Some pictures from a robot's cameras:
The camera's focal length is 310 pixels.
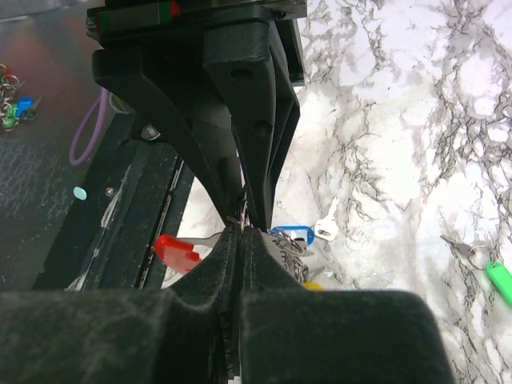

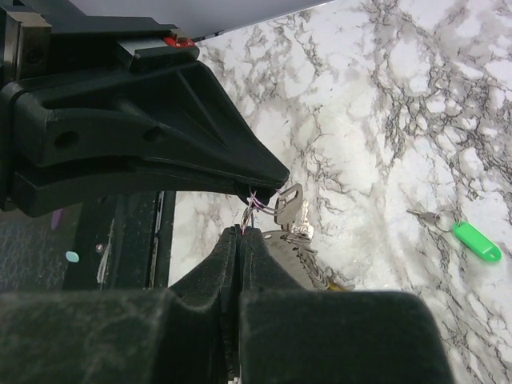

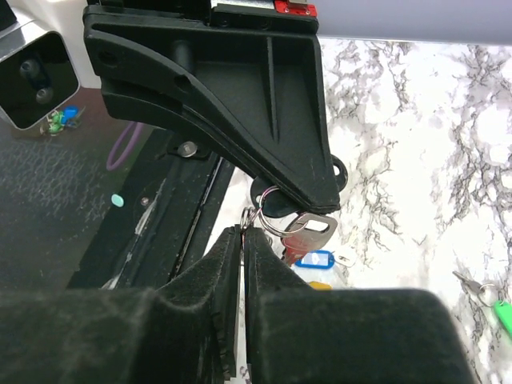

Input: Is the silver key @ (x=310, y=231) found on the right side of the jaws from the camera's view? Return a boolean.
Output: True
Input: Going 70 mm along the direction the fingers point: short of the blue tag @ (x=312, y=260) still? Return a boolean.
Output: True
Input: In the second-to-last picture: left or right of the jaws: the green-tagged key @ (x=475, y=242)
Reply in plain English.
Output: It's right for the green-tagged key @ (x=475, y=242).
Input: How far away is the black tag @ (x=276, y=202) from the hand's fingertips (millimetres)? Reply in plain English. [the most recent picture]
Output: About 25 mm straight-line.
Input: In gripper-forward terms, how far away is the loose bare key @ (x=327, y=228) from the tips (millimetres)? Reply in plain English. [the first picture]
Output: Roughly 110 mm.
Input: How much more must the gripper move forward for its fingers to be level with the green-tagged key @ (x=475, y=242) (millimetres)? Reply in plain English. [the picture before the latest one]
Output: About 76 mm along the axis.
